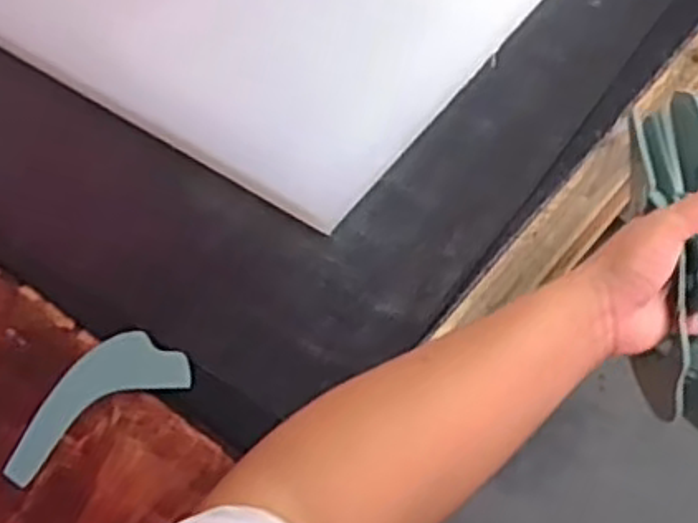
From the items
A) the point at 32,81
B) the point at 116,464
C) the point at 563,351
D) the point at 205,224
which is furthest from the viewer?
the point at 32,81

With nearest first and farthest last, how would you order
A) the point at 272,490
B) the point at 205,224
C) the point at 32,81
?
the point at 272,490, the point at 205,224, the point at 32,81

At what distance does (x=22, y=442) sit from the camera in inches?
24.09

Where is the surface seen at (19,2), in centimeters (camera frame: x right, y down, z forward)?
(-25.1, -19.8, 76.8)

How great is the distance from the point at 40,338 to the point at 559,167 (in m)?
0.39

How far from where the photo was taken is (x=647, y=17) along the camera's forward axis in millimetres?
786

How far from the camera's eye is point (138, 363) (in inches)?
25.06

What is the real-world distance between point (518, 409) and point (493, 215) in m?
0.24

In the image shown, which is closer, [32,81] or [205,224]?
[205,224]

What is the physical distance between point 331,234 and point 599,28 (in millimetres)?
297

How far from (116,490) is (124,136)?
278mm

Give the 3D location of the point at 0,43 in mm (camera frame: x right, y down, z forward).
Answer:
(-261, -164, 758)

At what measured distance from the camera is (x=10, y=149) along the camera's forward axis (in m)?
0.73

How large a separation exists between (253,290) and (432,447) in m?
0.25

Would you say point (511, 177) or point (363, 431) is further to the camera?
point (511, 177)

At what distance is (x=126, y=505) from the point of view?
0.59 meters

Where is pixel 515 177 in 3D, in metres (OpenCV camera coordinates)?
(0.125, -0.062, 0.696)

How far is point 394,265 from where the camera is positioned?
665 millimetres

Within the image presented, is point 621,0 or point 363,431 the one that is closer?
point 363,431

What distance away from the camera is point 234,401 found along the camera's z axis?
2.035 feet

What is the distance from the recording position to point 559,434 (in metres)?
1.47

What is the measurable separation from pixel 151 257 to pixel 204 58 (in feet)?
0.56

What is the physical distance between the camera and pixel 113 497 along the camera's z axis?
59.3 centimetres
